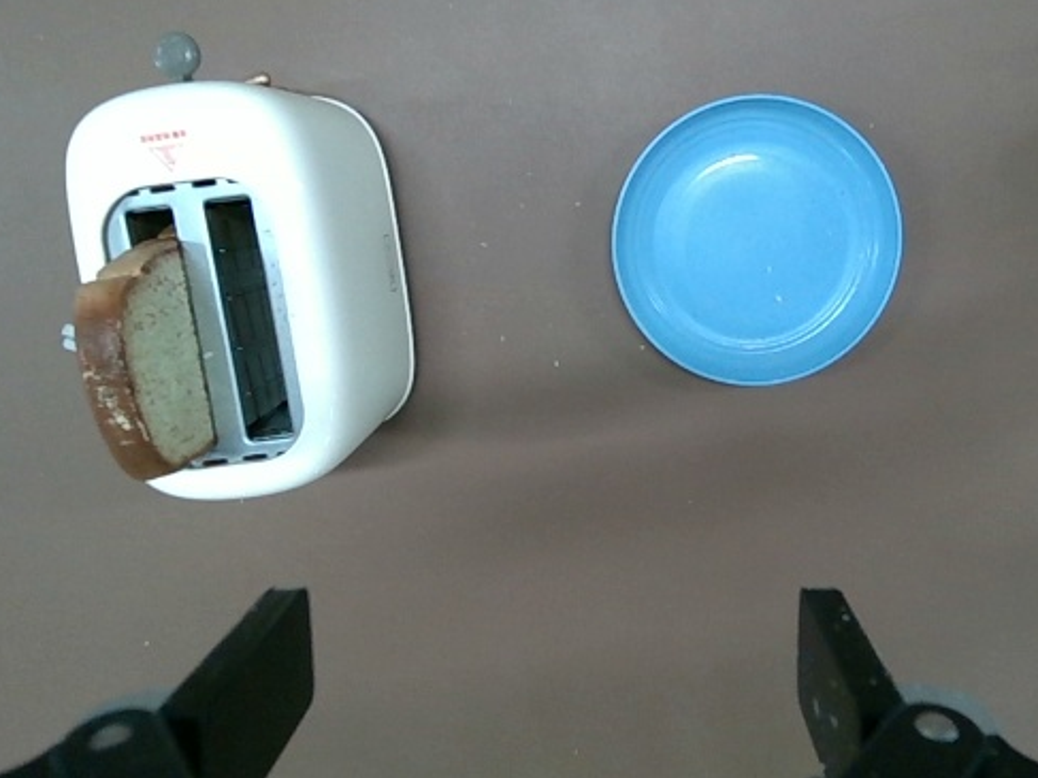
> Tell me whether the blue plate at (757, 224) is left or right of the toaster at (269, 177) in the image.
Right
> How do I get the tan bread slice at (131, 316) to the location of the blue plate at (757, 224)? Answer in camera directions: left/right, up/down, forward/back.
Right 0.319 metres, up 0.058 metres, forward 0.210 metres
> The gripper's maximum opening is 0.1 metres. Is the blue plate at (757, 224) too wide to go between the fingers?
Yes
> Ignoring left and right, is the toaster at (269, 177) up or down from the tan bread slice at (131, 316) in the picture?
Up
